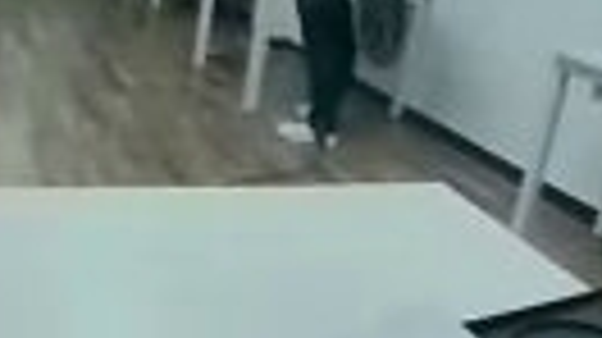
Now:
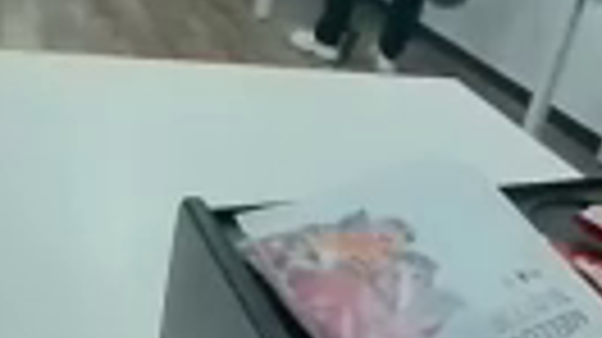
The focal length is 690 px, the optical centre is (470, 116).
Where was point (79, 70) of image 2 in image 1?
[64, 205]
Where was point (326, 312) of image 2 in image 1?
out of view
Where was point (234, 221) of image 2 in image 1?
out of view
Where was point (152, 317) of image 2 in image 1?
out of view
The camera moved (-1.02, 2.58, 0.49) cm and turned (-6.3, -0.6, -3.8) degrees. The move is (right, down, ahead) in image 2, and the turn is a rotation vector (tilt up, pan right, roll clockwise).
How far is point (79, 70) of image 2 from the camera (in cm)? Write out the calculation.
In image 1: (64, 205)
Lens distortion: too large to triangulate
Depth by eye ≈ 45.3 cm
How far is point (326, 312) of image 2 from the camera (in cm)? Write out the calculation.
In image 1: out of view, so can't triangulate
Depth by eye ≈ 17.5 cm
